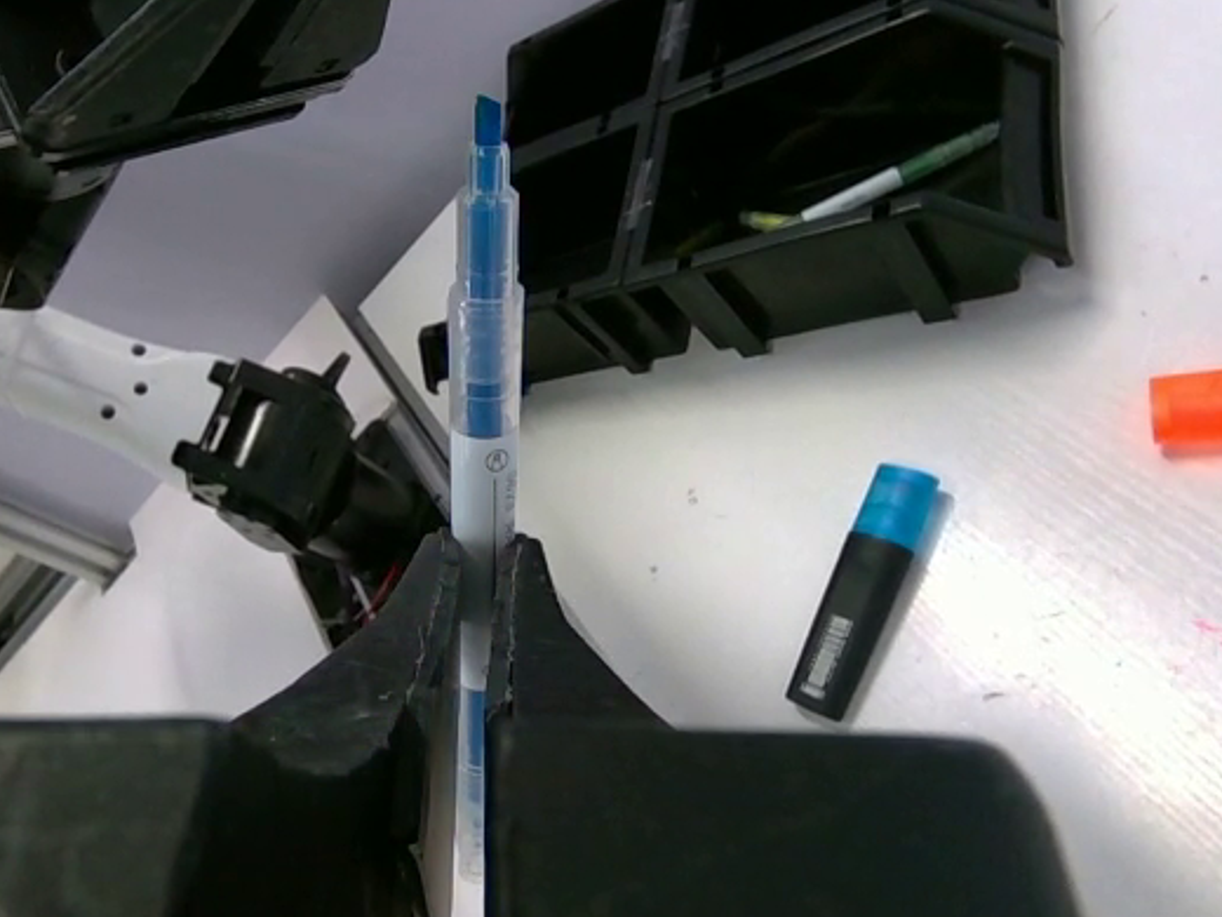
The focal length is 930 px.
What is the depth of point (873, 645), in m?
0.354
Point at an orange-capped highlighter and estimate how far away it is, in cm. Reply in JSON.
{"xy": [1202, 407], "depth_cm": 31.0}
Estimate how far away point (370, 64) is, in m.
0.709
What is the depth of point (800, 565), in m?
0.395
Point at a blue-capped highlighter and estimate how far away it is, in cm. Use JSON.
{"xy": [889, 530], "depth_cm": 36.2}
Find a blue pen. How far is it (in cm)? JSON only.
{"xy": [487, 295], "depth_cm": 12.0}
